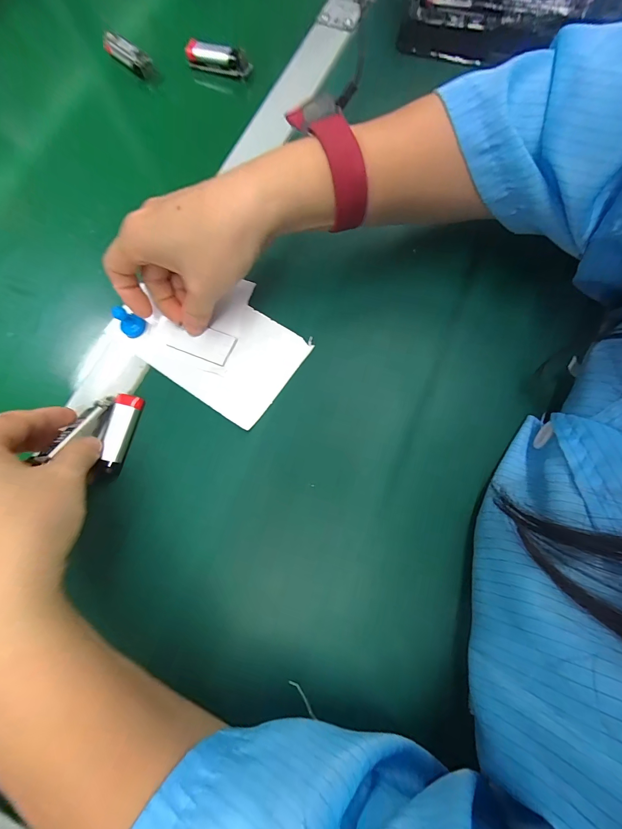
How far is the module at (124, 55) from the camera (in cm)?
34.7
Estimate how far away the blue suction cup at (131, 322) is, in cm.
25.3
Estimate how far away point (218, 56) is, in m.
0.334
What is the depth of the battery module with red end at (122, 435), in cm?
23.9
